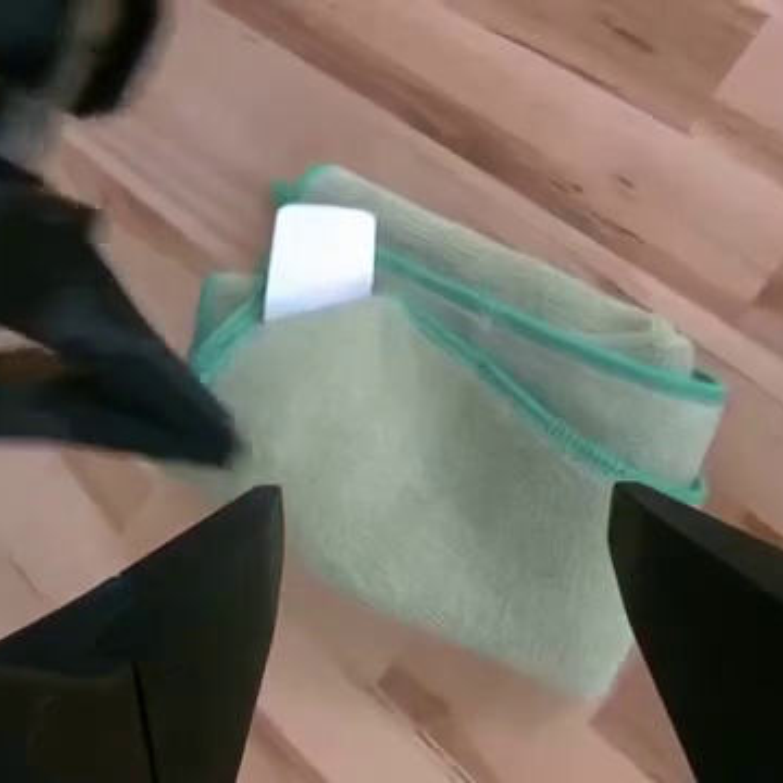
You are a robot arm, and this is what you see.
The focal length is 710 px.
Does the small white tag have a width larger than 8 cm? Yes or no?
no
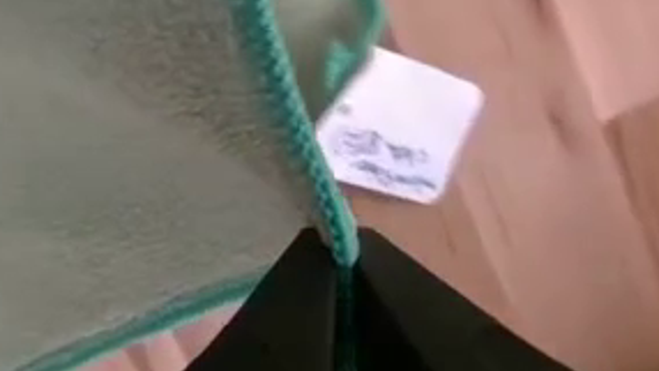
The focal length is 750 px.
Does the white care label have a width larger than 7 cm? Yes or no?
no
